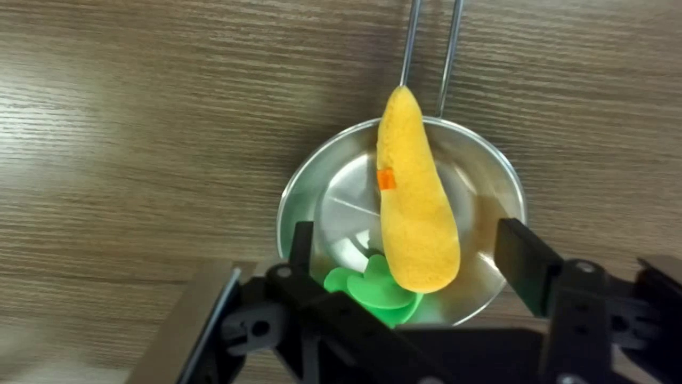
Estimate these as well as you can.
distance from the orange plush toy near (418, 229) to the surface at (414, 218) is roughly 6 millimeters
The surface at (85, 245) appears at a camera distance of 256 millimeters.
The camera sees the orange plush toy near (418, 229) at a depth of 194 millimeters.
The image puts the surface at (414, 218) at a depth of 193 millimeters.
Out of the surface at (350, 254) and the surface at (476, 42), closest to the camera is the surface at (476, 42).
